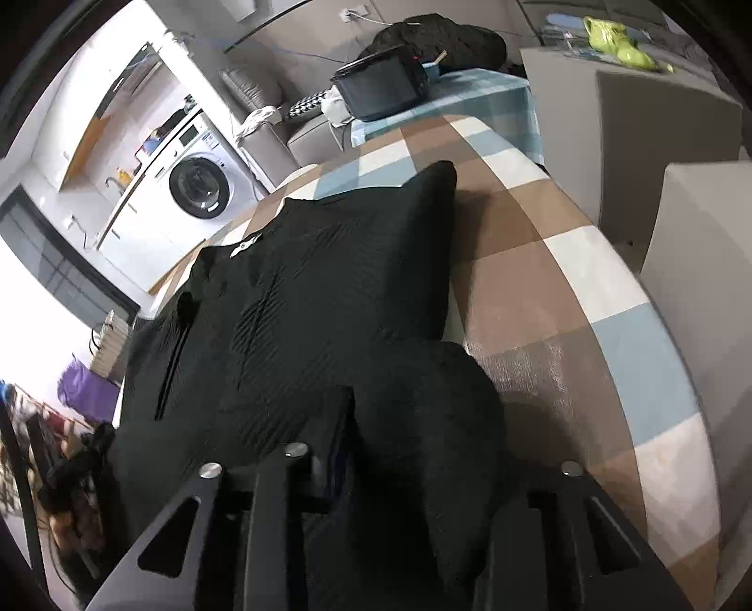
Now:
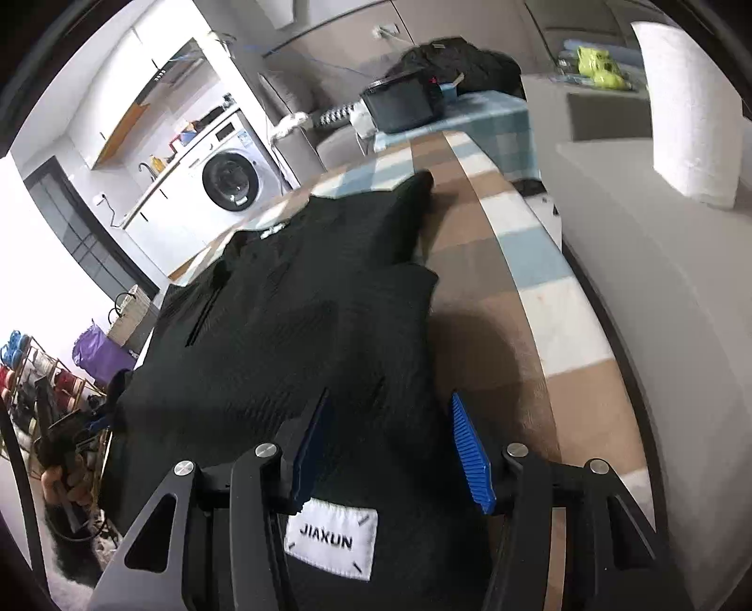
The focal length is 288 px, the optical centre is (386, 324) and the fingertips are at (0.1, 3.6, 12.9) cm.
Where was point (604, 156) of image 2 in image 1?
[713, 178]
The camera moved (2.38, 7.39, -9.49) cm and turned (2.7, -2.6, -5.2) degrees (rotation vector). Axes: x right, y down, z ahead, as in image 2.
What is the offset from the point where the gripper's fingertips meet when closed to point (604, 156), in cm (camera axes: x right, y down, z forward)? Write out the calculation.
Match in image 1: (713, 178)
Lens distortion: too large to triangulate
Estimated depth: about 14.9 cm
Right of the camera: about 17.3 cm
Down from the camera: about -13.3 cm
Offset = (right, down, depth) - fingertips = (17.3, -13.3, 14.9) - (0.1, 3.6, 12.9) = (17.2, -16.9, 2.0) cm
Would closing now pinch that exact spot? no
